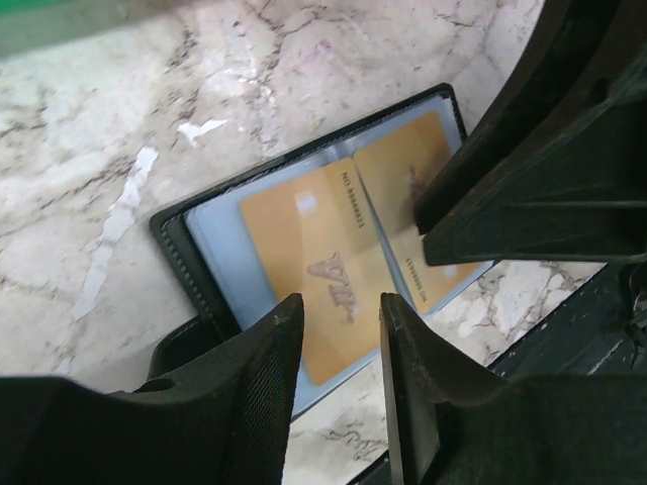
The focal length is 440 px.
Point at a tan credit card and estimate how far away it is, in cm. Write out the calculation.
Location: (309, 219)
Edges: (293, 179), (363, 354)
Size in the image = sqrt((363 - 293)**2 + (354 - 179)**2) = 188 px
Physical size ~ 8.5 cm
Distance from the camera = focal length * physical size / size in the image = 440 * 8.5 / 188 = 19.9 cm
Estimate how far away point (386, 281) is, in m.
0.205
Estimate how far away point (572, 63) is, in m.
0.156
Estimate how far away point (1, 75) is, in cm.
13.0
